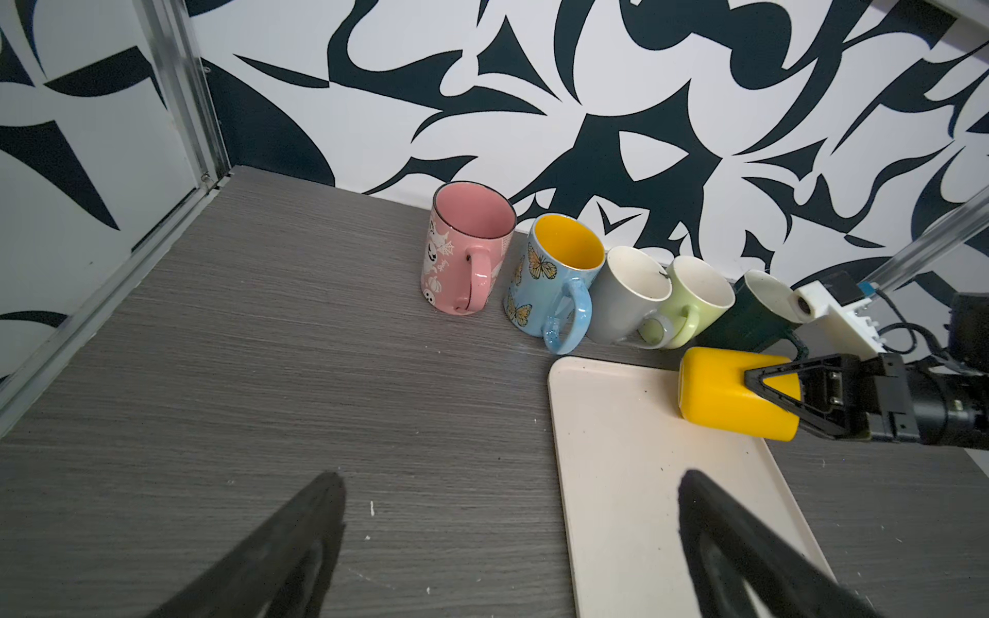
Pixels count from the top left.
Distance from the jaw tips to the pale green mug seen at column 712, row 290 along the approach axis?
About 33.8cm along the axis.
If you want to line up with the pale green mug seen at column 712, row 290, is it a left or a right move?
The pale green mug seen at column 712, row 290? right.
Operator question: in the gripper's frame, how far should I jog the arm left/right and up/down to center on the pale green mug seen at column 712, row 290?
Shift 26.7cm right and 10.6cm down.
